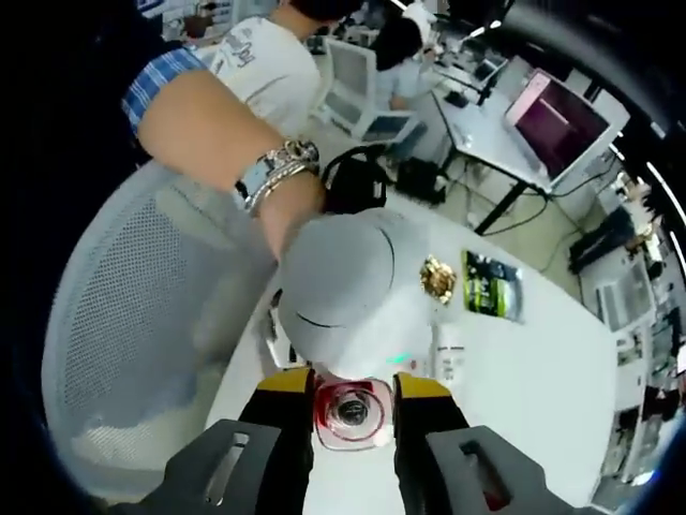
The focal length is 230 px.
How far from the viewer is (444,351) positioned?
0.255m

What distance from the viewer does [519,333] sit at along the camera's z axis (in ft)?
1.059

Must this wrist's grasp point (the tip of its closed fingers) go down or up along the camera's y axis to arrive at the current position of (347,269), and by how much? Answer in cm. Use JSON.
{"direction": "up", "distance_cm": 5.5}

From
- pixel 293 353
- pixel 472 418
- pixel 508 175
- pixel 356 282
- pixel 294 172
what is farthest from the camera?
pixel 508 175

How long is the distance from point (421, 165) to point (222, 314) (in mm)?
1656

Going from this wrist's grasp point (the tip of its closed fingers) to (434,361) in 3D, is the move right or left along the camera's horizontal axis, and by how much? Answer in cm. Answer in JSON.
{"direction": "right", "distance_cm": 8.3}

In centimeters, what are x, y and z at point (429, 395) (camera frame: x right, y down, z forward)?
(3.0, 5.2, 7.9)

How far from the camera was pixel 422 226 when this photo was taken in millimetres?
381

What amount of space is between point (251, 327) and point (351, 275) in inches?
9.16

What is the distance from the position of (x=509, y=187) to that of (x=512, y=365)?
185.4 cm

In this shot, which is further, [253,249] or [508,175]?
[508,175]

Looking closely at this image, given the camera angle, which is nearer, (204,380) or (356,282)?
(356,282)

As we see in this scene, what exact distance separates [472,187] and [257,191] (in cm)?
203.7

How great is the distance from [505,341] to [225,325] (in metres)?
0.425

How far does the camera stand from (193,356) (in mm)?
218

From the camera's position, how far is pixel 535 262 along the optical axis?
161.0cm

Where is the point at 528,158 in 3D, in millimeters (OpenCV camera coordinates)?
(399, -255, 368)

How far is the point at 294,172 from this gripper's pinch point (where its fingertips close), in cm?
12.8

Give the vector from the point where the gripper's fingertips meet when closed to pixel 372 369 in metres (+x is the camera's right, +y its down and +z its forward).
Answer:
(-0.004, -0.011, -0.035)

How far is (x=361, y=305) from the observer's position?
0.232 feet

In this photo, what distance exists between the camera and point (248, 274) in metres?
0.282

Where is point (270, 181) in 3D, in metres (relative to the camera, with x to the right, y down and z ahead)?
(-0.055, -0.055, 0.130)

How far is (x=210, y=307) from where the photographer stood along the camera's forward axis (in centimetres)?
25.1

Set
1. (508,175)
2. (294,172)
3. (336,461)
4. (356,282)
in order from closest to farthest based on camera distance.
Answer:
(356,282)
(294,172)
(336,461)
(508,175)

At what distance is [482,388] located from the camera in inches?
10.50

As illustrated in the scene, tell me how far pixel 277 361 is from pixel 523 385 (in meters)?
0.396

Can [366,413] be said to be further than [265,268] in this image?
No
